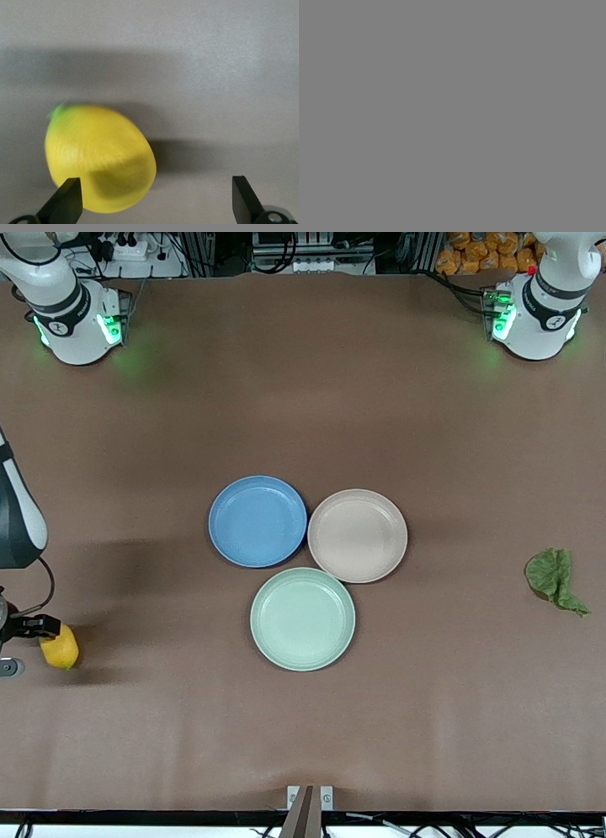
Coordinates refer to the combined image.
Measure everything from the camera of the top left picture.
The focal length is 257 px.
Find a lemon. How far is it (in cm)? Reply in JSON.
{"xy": [100, 158], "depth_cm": 15.9}
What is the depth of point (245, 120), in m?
0.22
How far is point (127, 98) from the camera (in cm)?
20.7
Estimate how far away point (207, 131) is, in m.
0.21
